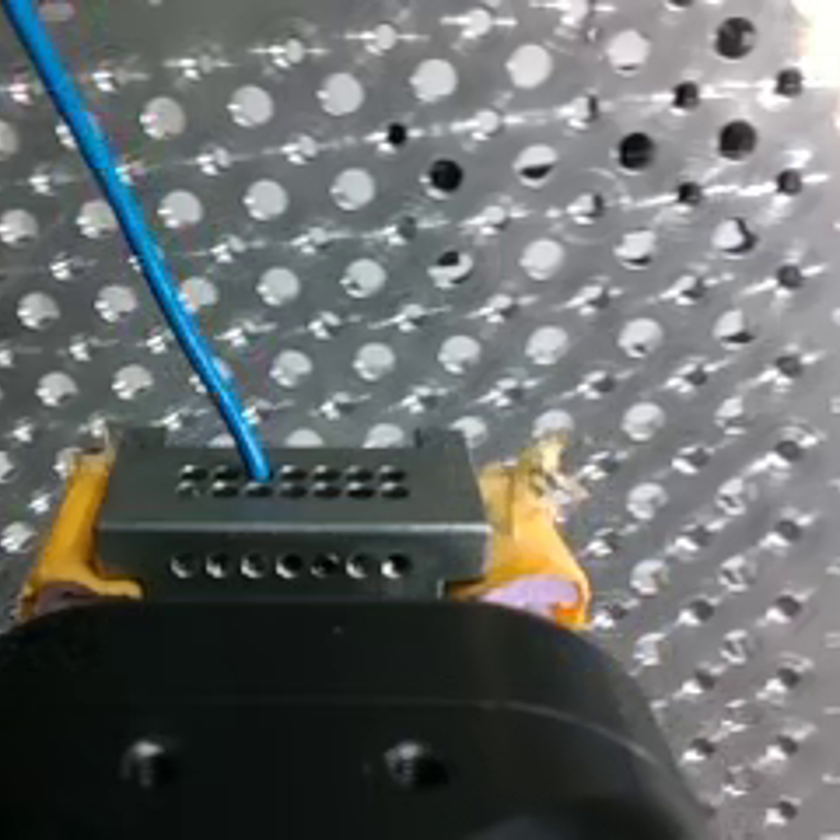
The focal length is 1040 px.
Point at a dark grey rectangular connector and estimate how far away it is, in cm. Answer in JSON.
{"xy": [365, 519], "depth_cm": 11.8}
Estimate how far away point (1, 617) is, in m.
0.288
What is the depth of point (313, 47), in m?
0.223
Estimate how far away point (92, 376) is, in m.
0.257
